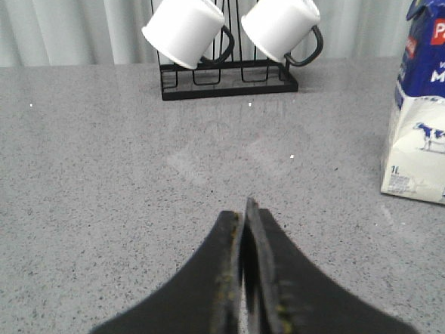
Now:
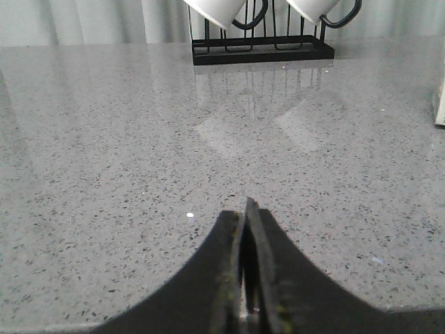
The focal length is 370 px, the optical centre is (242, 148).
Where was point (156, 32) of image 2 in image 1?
[123, 52]
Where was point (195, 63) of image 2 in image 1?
[164, 99]
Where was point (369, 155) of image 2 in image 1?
[321, 231]
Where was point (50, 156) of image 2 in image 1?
[25, 236]
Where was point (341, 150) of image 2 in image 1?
[297, 225]
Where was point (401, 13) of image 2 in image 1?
[364, 36]
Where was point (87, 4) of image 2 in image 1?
[50, 24]
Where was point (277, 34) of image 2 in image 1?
[245, 56]
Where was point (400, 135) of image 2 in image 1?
[349, 204]
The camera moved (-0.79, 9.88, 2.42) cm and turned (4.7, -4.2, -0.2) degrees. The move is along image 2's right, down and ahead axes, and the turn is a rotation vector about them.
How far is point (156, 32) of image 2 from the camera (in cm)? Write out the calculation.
Same point in image 1: (123, 52)
Lens distortion: small
Corrected for the turn = (123, 52) rotated by (-4.7, 4.2, 0.2) degrees = (154, 85)
Parallax in y = 85 − 32 = 53 px
Pixels from centre = 85 − 148 = -63 px
Depth = (focal length × move down − pixels from centre × move ahead) ÷ parallax = (370 × 9.88 − (-63) × 2.42) ÷ 53 = (3655.6 − (-152.46)) ÷ 53 = 3808.06 ÷ 53 = 71.9 cm
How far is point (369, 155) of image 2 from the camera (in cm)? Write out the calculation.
Same point in image 1: (321, 231)
Lens distortion: small
Corrected for the turn = (321, 231) rotated by (-4.7, 4.2, 0.2) degrees = (352, 266)
Parallax in y = 266 − 155 = 111 px
Pixels from centre = 266 − 148 = 118 px
Depth = (focal length × move down − pixels from centre × move ahead) ÷ parallax = (370 × 9.88 − 118 × 2.42) ÷ 111 = (3655.6 − 285.56) ÷ 111 = 3370.04 ÷ 111 = 30.4 cm
